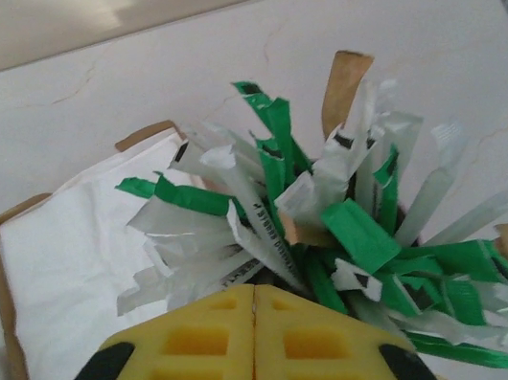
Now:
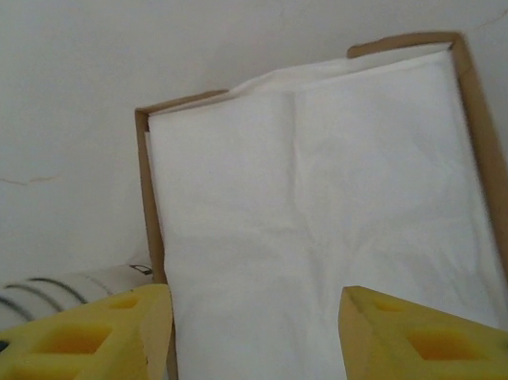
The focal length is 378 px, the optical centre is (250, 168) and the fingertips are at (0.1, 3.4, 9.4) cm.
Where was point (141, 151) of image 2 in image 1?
out of view
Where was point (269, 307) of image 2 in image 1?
[93, 336]
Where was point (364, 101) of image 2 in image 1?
[135, 175]
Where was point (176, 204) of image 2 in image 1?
[22, 282]
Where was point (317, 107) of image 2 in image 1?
[107, 187]
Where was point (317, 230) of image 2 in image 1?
[117, 268]
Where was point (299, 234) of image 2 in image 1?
[107, 274]
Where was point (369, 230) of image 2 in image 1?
[148, 255]
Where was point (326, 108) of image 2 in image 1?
[113, 186]
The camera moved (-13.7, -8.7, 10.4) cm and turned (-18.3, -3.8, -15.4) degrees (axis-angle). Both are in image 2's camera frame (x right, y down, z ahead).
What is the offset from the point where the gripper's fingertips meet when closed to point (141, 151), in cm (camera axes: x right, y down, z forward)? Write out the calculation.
Same point in image 1: out of view, so can't triangulate
Estimated depth ≈ 25.1 cm
Right of the camera = (x − centre x) × depth / focal length = (141 − 250) × 25.1 / 378 = -7.2 cm
Down from the camera = (y − centre y) × depth / focal length = (151 − 168) × 25.1 / 378 = -1.1 cm
Offset = (right, down, depth) − fingertips = (-7.2, -1.1, 25.1) − (0.1, 3.4, 9.4) = (-7.3, -4.5, 15.7) cm
Is that point where the fingertips would close? no
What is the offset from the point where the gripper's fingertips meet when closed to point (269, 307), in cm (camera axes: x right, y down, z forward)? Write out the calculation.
Same point in image 1: (93, 336)
Lens distortion: small
Without the rotation = (93, 336) rotated by (18.3, 3.8, 15.4) degrees = (111, 165)
Disparity in x = 111 − 269 = -158 px
Pixels from centre = 111 − 250 = -139 px
Depth = (focal length × move right − pixels from centre × move ahead) / disparity = (378 × (-13.7) − (-139) × 10.4) / (-158) = (-5178.6 − (-1445.6)) / (-158) = -3733 / (-158) = 23.6 cm
Right of the camera = (x − centre x) × depth / focal length = (269 − 250) × 23.6 / 378 = 1.2 cm
Down from the camera = (y − centre y) × depth / focal length = (307 − 168) × 23.6 / 378 = 8.7 cm
Offset = (right, down, depth) − fingertips = (1.2, 8.7, 23.6) − (0.1, 3.4, 9.4) = (1.1, 5.3, 14.2) cm
Is that point where the fingertips would close? no
